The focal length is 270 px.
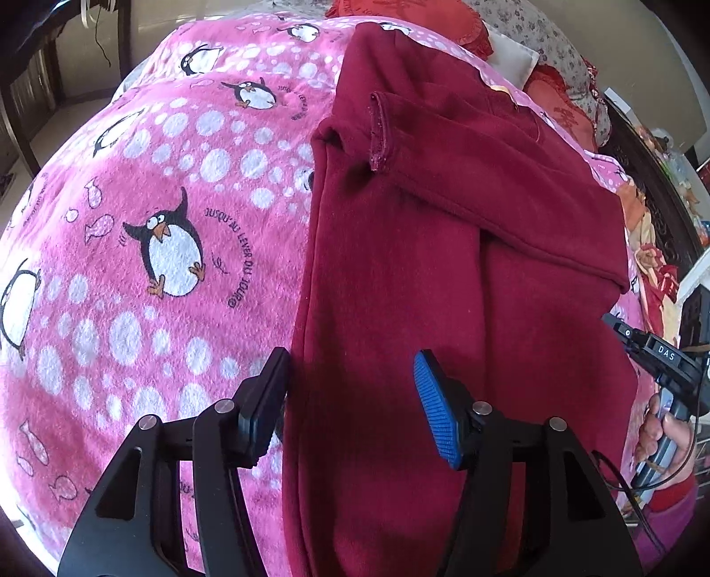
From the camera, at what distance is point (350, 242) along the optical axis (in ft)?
0.472

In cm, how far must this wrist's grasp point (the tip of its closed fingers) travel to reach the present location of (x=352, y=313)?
2.4

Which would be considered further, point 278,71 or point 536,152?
point 536,152

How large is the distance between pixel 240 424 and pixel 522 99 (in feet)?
1.696

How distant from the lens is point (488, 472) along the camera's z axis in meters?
0.051

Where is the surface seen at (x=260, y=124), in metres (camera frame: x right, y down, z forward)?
(-0.063, -0.114, 0.155)

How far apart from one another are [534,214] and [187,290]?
26.4 centimetres

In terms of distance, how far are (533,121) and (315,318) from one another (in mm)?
352

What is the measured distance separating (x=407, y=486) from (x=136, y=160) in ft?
0.792

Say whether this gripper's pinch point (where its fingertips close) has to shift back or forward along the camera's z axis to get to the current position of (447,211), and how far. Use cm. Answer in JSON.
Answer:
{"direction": "forward", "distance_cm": 3.3}

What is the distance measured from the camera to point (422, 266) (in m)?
0.153

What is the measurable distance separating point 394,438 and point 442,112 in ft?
0.796

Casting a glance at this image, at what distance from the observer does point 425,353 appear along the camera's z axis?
0.114 m

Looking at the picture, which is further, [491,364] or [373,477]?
[491,364]

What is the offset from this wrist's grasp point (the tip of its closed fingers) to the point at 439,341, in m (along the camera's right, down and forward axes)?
(0.047, -0.008, 0.009)

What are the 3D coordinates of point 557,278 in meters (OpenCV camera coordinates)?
(0.180, -0.011, 0.189)

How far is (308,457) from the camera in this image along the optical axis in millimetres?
104

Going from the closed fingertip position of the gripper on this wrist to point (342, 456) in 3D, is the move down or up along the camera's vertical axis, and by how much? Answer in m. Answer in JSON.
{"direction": "down", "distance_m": 0.042}

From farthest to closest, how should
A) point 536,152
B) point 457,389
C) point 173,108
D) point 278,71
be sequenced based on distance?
point 536,152 → point 278,71 → point 173,108 → point 457,389

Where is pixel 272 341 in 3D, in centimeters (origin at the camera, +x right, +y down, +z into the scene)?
(-3.7, 2.4, 12.4)

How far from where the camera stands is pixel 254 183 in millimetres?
146

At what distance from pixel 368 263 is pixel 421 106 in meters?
0.139

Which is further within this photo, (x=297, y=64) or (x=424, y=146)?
(x=297, y=64)

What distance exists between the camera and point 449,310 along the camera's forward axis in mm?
145

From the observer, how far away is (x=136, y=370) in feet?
0.308

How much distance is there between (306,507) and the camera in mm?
93

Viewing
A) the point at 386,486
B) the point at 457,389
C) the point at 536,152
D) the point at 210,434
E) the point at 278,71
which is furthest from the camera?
the point at 536,152
